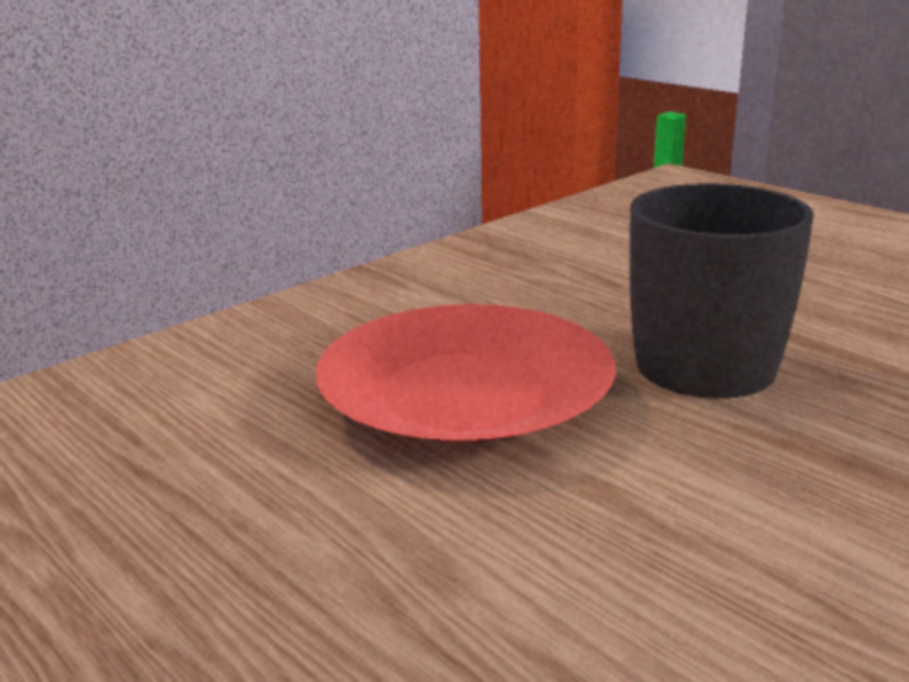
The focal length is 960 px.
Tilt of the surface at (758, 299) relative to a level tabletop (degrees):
87 deg
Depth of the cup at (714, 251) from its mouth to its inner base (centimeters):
8 cm
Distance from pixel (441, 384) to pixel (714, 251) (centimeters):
15 cm
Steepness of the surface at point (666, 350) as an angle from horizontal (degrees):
82 deg
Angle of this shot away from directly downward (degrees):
65 deg
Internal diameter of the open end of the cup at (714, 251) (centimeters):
8 cm
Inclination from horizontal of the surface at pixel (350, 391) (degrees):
26 deg
